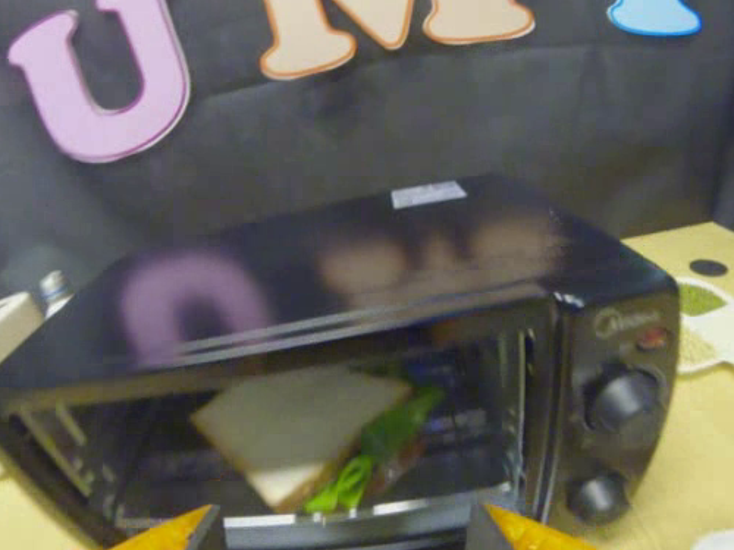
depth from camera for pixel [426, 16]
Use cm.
~53.5 cm
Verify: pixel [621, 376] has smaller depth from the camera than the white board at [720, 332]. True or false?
true
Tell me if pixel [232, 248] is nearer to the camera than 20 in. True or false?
true
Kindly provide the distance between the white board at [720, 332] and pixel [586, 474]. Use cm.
~32.7 cm
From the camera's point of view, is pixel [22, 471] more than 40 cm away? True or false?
false
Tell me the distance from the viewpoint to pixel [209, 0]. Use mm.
~508 mm
